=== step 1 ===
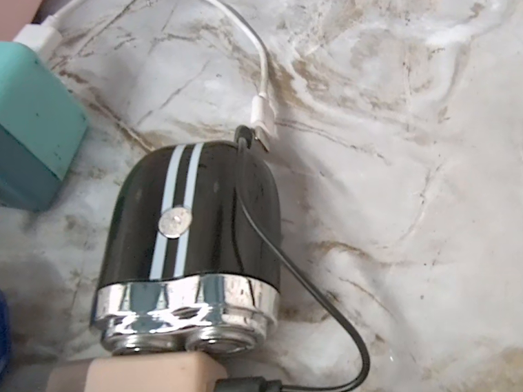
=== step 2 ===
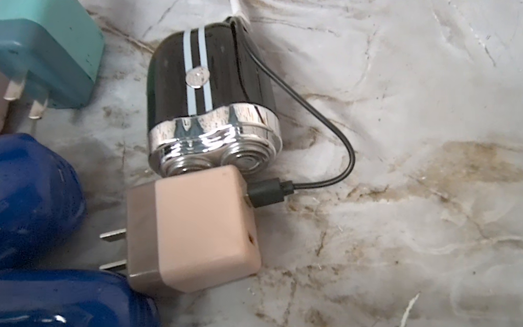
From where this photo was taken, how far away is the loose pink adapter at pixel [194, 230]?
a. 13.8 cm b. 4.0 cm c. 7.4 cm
a
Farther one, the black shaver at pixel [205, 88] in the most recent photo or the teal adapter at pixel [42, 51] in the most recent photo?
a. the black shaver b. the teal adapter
b
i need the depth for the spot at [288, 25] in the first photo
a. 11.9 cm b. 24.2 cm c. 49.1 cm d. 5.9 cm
b
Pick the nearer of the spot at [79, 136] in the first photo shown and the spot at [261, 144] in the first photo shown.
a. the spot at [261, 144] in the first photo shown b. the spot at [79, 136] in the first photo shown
a
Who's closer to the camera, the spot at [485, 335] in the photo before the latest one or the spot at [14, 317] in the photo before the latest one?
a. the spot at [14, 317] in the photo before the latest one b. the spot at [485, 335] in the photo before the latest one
b
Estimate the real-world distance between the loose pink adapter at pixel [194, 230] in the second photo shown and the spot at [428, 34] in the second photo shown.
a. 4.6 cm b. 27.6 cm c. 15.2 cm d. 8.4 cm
c
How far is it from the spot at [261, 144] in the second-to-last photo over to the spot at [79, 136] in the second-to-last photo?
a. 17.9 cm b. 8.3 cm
b
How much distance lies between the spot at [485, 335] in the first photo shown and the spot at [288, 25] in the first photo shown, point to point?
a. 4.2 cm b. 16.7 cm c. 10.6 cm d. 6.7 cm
b
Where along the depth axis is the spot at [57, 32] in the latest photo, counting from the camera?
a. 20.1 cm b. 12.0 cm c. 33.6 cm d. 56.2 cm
a
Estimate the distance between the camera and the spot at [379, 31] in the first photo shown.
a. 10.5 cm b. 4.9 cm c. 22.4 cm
c
